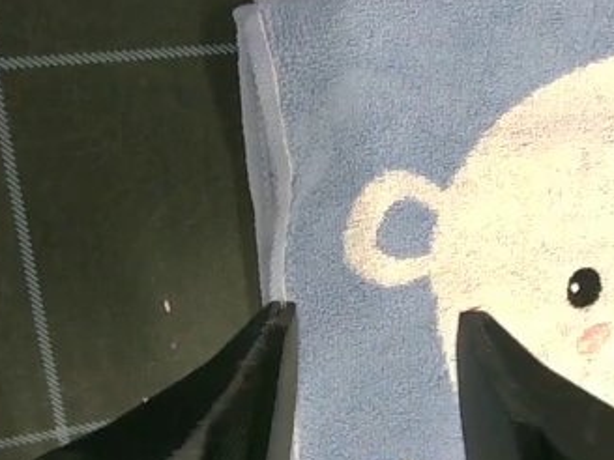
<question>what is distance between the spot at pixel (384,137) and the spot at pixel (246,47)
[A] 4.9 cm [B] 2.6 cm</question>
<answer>A</answer>
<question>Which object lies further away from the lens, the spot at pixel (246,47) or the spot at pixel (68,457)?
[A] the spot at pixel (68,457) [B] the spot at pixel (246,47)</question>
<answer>B</answer>
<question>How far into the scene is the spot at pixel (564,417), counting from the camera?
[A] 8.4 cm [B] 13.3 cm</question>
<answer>A</answer>
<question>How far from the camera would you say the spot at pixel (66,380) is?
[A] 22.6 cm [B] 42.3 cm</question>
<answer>A</answer>
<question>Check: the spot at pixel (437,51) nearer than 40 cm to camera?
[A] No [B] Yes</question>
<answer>B</answer>
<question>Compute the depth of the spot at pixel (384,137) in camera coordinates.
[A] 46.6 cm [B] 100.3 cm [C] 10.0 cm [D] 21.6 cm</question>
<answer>D</answer>
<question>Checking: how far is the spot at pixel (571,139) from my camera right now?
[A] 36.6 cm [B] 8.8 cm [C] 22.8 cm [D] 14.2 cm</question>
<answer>C</answer>
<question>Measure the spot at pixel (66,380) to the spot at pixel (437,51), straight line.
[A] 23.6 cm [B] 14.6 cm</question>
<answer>B</answer>
